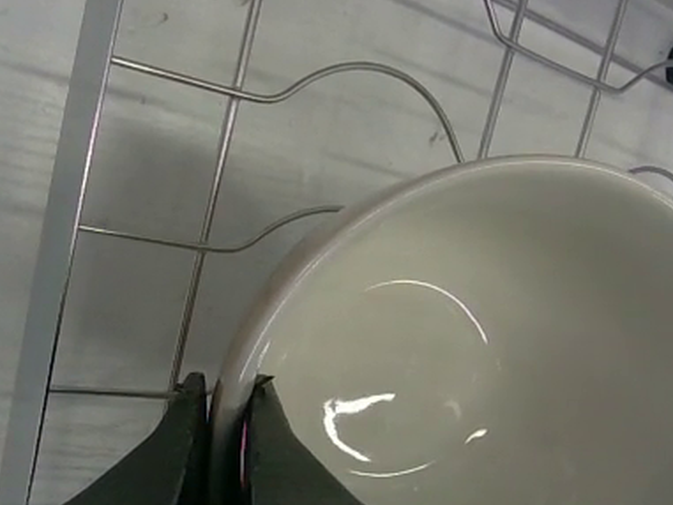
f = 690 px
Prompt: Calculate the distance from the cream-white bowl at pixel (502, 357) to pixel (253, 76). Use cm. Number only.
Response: 11.4

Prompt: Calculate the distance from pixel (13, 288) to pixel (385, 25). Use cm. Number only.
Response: 15.0

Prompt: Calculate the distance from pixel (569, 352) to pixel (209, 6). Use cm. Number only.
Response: 14.1

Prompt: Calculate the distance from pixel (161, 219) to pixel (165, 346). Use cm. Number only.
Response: 4.1

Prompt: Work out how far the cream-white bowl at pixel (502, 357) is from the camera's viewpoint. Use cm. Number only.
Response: 18.2

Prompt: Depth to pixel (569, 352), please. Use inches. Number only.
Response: 6.9

